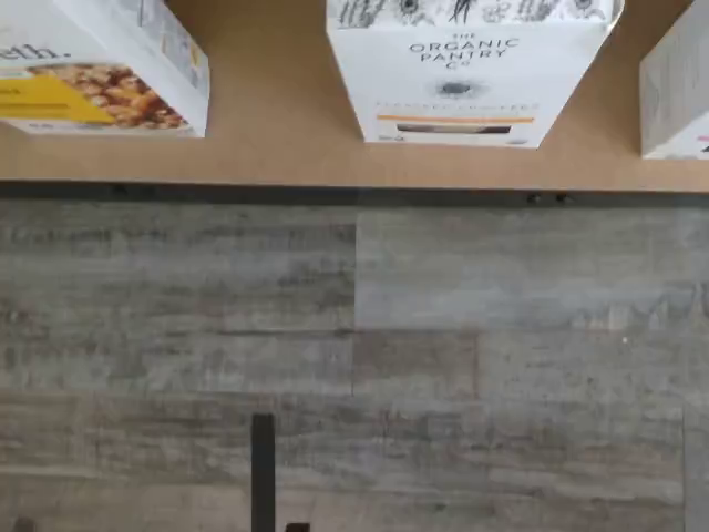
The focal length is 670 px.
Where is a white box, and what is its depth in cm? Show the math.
Pixel: (465, 78)
Edges: (340, 74), (584, 74)
Apparent span = 584 - 340 = 244 px
Physical span ≈ 11.9 cm
Depth = focal length · physical span / apparent span = 670 · 11.9 / 244 = 32.7 cm
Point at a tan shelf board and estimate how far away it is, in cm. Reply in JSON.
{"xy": [277, 139], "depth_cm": 47.0}
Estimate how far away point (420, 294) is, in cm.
52.6
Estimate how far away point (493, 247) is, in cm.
52.4
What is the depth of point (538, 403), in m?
0.51
